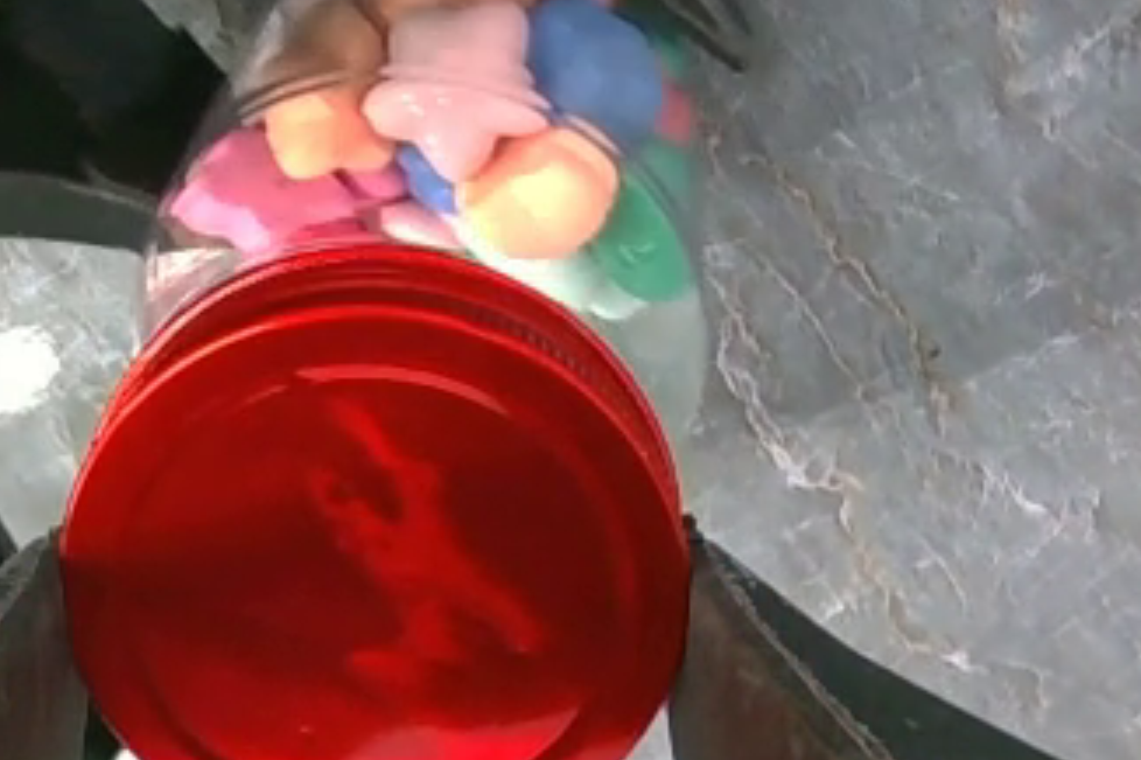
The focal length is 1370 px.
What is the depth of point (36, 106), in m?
0.20
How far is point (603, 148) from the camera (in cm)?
17.3
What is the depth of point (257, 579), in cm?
13.3
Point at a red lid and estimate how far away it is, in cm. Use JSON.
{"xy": [376, 544], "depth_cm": 13.2}
